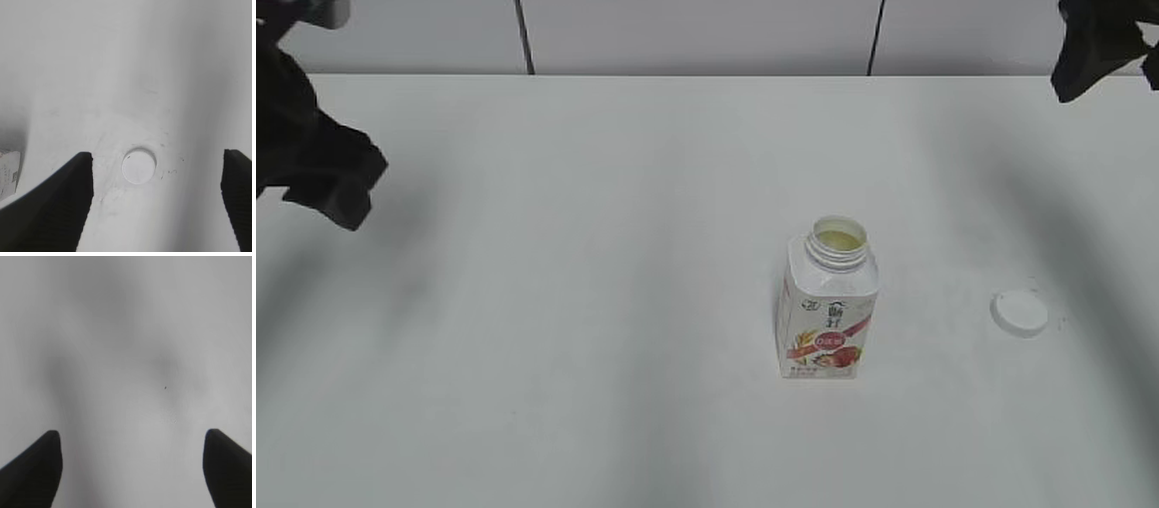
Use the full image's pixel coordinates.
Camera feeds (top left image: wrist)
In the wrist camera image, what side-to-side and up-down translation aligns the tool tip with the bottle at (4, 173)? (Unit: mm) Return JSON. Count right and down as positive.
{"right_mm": -156, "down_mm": 89}
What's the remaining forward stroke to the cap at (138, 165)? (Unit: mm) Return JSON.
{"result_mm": 153}
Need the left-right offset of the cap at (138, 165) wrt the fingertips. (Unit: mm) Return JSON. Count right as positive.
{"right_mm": -21}
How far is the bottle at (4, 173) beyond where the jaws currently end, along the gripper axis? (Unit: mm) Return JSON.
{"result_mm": 123}
